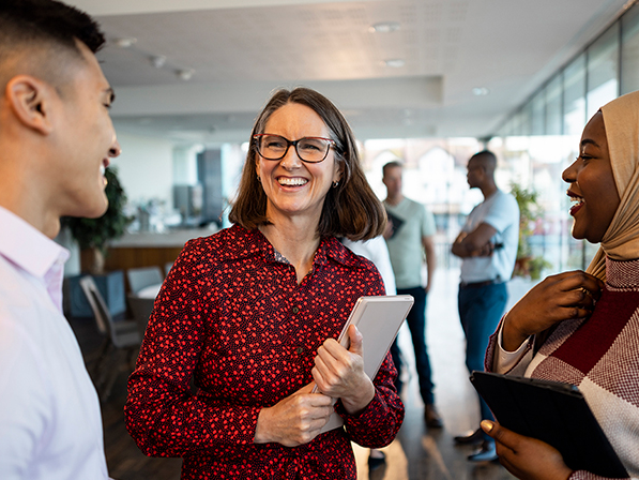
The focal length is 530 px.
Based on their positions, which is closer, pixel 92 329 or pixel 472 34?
pixel 472 34

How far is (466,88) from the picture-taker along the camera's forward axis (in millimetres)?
6936

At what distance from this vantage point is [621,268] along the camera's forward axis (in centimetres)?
104

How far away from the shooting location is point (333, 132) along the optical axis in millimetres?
1450

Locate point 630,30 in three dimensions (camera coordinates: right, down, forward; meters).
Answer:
(2.33, -1.57, 4.00)

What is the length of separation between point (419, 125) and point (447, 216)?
2410 mm

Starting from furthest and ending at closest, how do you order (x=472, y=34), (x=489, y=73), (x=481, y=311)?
(x=489, y=73) → (x=472, y=34) → (x=481, y=311)

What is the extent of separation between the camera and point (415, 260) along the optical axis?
4207 millimetres

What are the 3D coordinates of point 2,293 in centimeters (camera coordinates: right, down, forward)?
(-35, 6, 59)

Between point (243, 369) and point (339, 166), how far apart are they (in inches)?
24.9

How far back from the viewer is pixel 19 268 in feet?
2.09

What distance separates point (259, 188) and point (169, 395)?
25.3 inches

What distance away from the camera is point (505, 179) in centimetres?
934

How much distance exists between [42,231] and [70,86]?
20cm

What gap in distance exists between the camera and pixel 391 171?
4443mm

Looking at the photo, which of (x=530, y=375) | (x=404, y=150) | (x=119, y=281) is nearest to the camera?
(x=530, y=375)

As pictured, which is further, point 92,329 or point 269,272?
point 92,329

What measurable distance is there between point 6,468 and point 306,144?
3.40 ft

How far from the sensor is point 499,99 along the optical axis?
7.75m

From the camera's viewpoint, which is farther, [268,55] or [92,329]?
[92,329]

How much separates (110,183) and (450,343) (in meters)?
5.26

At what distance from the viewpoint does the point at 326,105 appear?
1454mm

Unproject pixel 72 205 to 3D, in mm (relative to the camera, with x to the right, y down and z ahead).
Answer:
(-343, -48, 726)
